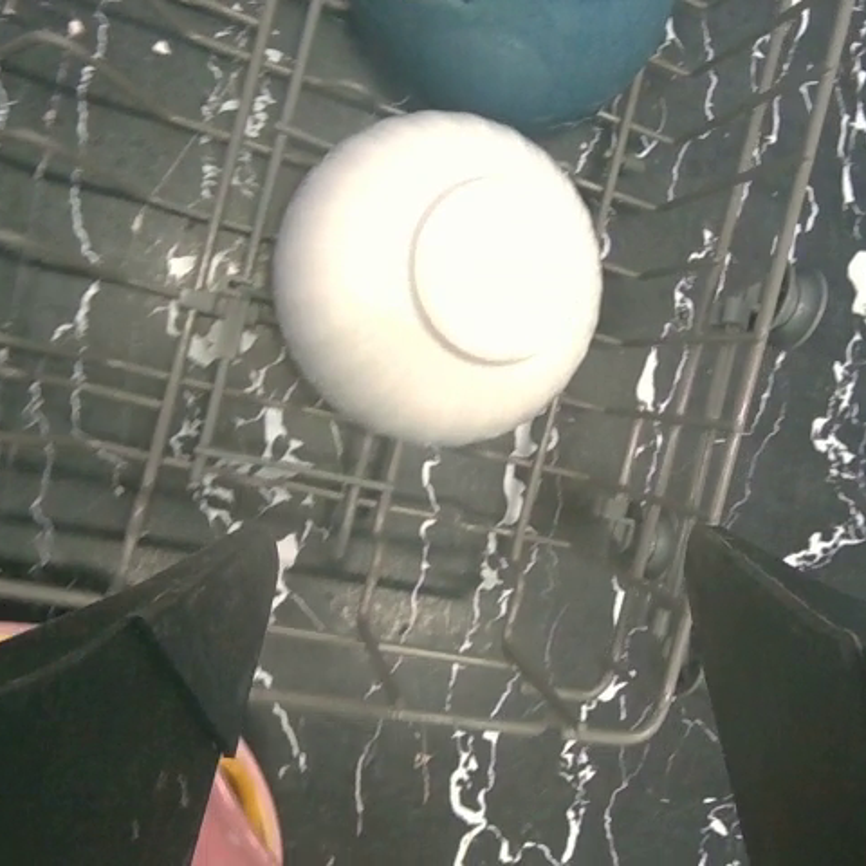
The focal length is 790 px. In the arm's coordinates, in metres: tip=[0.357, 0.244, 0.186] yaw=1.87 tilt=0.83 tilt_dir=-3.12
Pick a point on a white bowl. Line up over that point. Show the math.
White bowl: at (439, 251)
Going straight down, the gripper lands at: (360, 459)
Gap right in the picture: about 0.013 m
Gap up in the picture: about 0.067 m
Picture right, in the arm's axes = (cos(yaw), sin(yaw)) = (cos(1.87), sin(1.87)) = (-0.295, 0.956)
Picture up, in the arm's axes = (-sin(yaw), cos(yaw)) = (-0.956, -0.295)
Move = gap right * picture right + gap up * picture up = 0.013 * (-0.295, 0.956) + 0.067 * (-0.956, -0.295) = (-0.068, -0.007) m
Goal = tip + move = (0.357, 0.244) + (-0.068, -0.007) = (0.289, 0.237) m
Distance to move = sqrt((-0.068)^2 + (-0.007)^2) = 0.068 m
Lined up before the move (within 0.02 m)? 0.068 >= 0.02, so no
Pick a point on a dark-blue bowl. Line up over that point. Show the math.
Dark-blue bowl: at (524, 62)
Going straight down, the gripper lands at: (360, 459)
Gap right in the picture: about 0.049 m
Gap up in the picture: about 0.134 m
Picture right, in the arm's axes = (cos(yaw), sin(yaw)) = (cos(1.87), sin(1.87)) = (-0.295, 0.956)
Picture up, in the arm's axes = (-sin(yaw), cos(yaw)) = (-0.956, -0.295)
Move = gap right * picture right + gap up * picture up = 0.049 * (-0.295, 0.956) + 0.134 * (-0.956, -0.295) = (-0.143, 0.007) m
Goal = tip + move = (0.357, 0.244) + (-0.143, 0.007) = (0.214, 0.251) m
Distance to move = sqrt((-0.143)^2 + 0.007^2) = 0.143 m
Lined up before the move (within 0.02 m)? 0.143 >= 0.02, so no
